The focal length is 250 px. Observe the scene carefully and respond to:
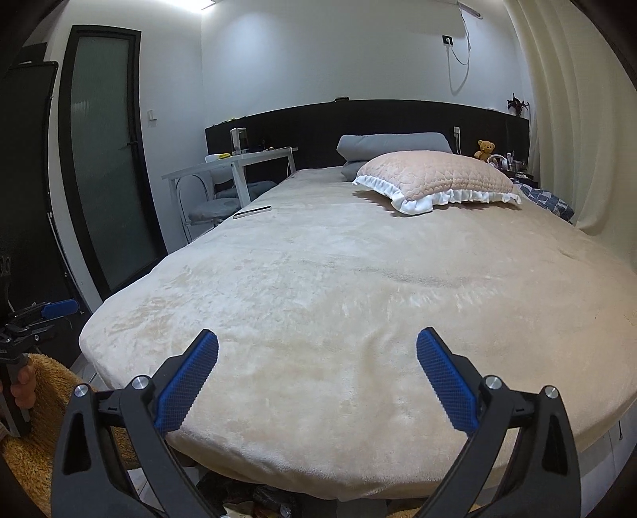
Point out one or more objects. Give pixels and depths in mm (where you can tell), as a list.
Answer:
- pink pillow (433,177): 664 mm
- bed (358,299): 365 mm
- brown shaggy rug (40,438)
- slim remote (251,212): 874 mm

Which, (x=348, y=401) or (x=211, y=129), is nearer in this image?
(x=348, y=401)

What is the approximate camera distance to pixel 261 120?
6.091 ft

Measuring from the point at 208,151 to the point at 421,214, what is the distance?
219.9 centimetres

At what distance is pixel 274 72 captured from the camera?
163.6 centimetres

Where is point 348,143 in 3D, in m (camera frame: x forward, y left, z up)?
(1.272, -0.192, 0.694)

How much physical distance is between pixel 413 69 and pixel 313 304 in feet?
6.899

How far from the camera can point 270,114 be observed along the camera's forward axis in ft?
5.950

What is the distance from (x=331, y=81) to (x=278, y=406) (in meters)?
2.162

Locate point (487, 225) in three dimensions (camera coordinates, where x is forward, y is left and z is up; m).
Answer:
(0.576, -0.501, 0.114)

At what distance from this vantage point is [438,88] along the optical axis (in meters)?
1.426

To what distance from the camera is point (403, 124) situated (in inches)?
63.98

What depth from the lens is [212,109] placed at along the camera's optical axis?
74.07 inches

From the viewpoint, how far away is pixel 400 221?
630 mm

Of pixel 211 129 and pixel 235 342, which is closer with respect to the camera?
pixel 235 342

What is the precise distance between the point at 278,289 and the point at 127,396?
0.355 metres

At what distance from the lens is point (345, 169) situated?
1367 mm

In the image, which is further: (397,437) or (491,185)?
(491,185)
